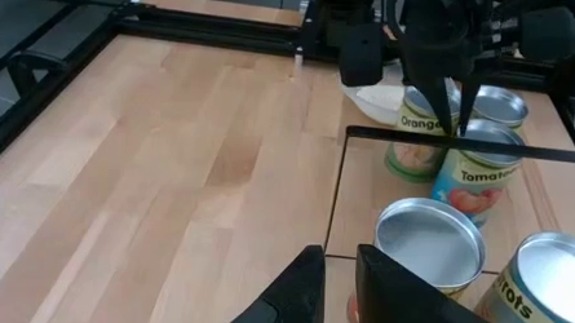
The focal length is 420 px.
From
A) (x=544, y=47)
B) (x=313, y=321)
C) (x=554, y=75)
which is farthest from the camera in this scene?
(x=554, y=75)

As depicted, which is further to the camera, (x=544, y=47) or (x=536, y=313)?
(x=544, y=47)

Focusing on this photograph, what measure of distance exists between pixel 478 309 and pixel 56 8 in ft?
10.180

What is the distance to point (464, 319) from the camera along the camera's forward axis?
0.064m

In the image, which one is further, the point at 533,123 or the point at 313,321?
the point at 533,123

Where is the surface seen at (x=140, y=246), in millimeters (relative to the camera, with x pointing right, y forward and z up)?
(-142, 403, -82)

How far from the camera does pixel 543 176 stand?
51.7 centimetres

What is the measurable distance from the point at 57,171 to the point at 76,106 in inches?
4.95

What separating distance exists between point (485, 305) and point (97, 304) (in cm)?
30.9

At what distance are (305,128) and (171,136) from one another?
0.172 metres

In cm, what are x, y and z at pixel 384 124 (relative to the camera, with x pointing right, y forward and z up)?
(13.3, 57.3, 5.0)

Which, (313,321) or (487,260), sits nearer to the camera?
(313,321)

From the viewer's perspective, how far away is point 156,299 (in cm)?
36.3

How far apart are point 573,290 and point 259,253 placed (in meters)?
0.259

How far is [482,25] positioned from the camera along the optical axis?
308 millimetres

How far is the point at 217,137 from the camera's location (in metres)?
0.534

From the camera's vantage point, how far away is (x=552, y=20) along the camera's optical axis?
0.319m

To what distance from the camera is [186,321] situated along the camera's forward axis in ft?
1.145

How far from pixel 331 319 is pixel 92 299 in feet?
0.686

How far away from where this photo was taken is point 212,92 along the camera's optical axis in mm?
607

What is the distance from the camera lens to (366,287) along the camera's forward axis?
0.089 metres

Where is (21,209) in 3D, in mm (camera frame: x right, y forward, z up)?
(-271, 428, -50)

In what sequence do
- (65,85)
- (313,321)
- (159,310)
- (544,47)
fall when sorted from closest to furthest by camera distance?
(313,321) < (544,47) < (159,310) < (65,85)
